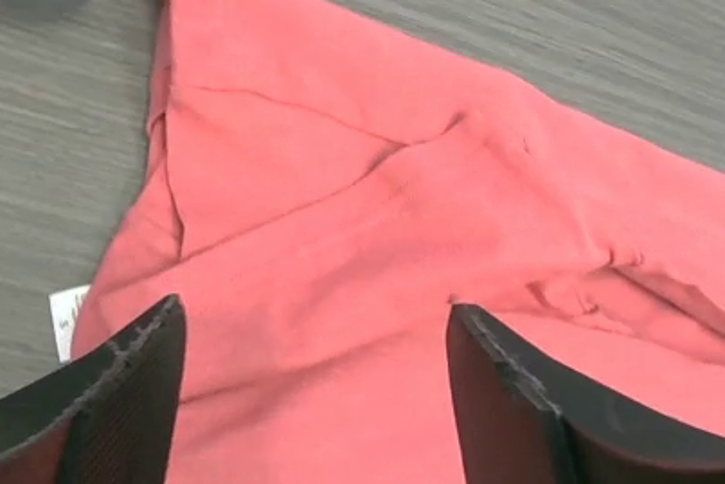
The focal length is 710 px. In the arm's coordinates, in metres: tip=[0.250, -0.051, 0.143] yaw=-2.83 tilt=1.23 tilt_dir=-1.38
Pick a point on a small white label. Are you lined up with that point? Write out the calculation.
Small white label: at (67, 301)
Going straight down, the gripper lands at: (214, 384)
Gap right in the image ≈ -0.054 m
Gap up in the image ≈ 0.029 m
Image right, in the arm's axes = (cos(yaw), sin(yaw)) = (cos(-2.83), sin(-2.83)) = (-0.952, -0.307)
Image up, in the arm's axes = (-sin(yaw), cos(yaw)) = (0.307, -0.952)
Move = gap right * image right + gap up * image up = -0.054 * (-0.952, -0.307) + 0.029 * (0.307, -0.952) = (0.060, -0.011) m
New position = tip + move = (0.250, -0.051) + (0.060, -0.011) = (0.310, -0.062) m
Length of the move = sqrt(0.060^2 + (-0.011)^2) = 0.061 m
Lined up (within 0.02 m)? 0.061 >= 0.02, so no
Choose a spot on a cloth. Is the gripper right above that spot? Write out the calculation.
Cloth: at (349, 179)
Going straight down, the gripper lands at: (214, 384)
Gap right in the image ≈ 0.056 m
Gap up in the image ≈ 0.091 m
Image right, in the arm's axes = (cos(yaw), sin(yaw)) = (cos(-2.83), sin(-2.83)) = (-0.952, -0.307)
Image up, in the arm's axes = (-sin(yaw), cos(yaw)) = (0.307, -0.952)
Move = gap right * image right + gap up * image up = 0.056 * (-0.952, -0.307) + 0.091 * (0.307, -0.952) = (-0.025, -0.104) m
New position = tip + move = (0.250, -0.051) + (-0.025, -0.104) = (0.225, -0.155) m
Length of the move = sqrt((-0.025)^2 + (-0.104)^2) = 0.107 m
Lined up (within 0.02 m)? 0.107 >= 0.02, so no
